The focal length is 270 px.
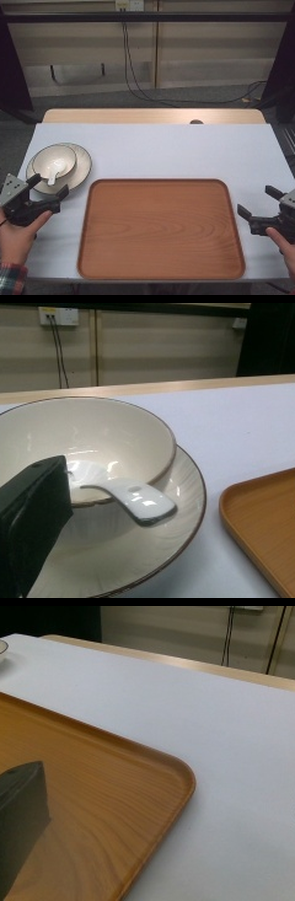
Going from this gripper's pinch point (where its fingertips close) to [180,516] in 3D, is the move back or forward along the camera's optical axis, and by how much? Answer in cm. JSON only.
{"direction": "forward", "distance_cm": 7.2}

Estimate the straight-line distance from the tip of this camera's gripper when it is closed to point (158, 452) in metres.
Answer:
0.066

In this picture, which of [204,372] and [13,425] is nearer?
[13,425]

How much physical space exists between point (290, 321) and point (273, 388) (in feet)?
3.522

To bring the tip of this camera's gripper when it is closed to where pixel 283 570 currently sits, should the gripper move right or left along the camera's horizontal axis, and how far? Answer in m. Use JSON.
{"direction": "right", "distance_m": 0.075}

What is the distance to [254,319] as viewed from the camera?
1.244 m

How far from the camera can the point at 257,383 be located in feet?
1.873

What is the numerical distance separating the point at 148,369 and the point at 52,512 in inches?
60.38

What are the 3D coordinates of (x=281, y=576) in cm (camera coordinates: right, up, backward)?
(8.7, -8.1, -16.7)

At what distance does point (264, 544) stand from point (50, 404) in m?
0.185

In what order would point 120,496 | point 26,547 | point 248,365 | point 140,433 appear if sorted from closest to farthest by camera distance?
point 26,547
point 120,496
point 140,433
point 248,365

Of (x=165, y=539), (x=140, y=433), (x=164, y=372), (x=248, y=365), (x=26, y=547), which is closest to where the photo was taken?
(x=26, y=547)

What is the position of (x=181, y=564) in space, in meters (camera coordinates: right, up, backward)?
(0.022, -0.074, -0.173)

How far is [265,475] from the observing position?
0.787ft

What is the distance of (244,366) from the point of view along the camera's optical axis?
1376 millimetres

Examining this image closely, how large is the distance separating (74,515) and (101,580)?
5.8 cm

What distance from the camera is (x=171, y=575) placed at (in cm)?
16.6

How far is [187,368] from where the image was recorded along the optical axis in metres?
1.632

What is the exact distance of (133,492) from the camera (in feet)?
0.363

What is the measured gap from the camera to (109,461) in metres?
0.208

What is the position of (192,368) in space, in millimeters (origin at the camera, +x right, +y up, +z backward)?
(280, 507, -1645)

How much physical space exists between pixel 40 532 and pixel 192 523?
0.112 metres

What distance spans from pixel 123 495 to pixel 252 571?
0.387 feet

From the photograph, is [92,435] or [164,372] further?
[164,372]

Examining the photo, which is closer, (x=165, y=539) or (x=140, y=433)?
(x=165, y=539)

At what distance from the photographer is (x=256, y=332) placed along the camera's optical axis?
50.25 inches

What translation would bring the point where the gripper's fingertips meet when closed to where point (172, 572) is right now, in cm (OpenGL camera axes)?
(0.2, -7.0, -5.4)
